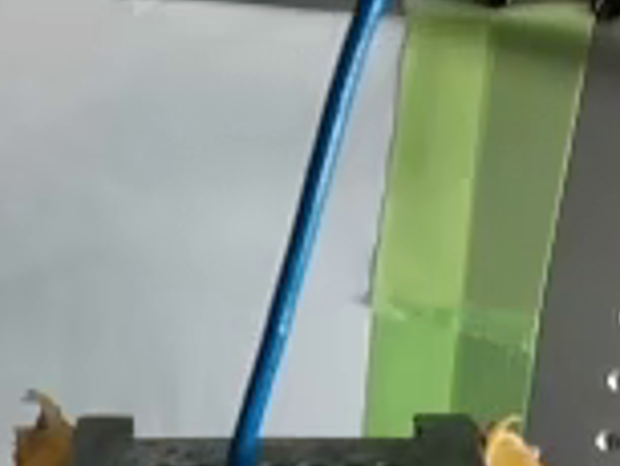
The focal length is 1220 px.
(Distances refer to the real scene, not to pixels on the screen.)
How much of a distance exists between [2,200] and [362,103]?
0.447 ft

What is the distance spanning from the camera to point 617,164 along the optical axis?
1.101 feet

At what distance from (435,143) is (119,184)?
0.351 feet

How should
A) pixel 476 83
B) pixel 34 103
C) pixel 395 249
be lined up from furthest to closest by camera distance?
pixel 34 103, pixel 395 249, pixel 476 83

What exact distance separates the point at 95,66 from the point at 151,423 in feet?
0.405

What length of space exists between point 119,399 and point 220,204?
8.6cm

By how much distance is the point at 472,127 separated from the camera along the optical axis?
346 millimetres

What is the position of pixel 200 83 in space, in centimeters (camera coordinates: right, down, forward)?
(-3.3, -4.5, 37.2)

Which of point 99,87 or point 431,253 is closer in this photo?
point 431,253

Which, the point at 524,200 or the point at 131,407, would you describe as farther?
the point at 131,407

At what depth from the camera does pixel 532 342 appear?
359 mm

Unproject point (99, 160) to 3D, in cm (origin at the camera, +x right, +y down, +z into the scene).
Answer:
(-6.8, -2.4, 39.4)

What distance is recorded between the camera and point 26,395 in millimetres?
437

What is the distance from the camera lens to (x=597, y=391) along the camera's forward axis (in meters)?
0.356

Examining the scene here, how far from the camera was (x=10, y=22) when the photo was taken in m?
0.391

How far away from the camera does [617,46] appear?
327mm

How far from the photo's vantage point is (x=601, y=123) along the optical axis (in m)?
0.334
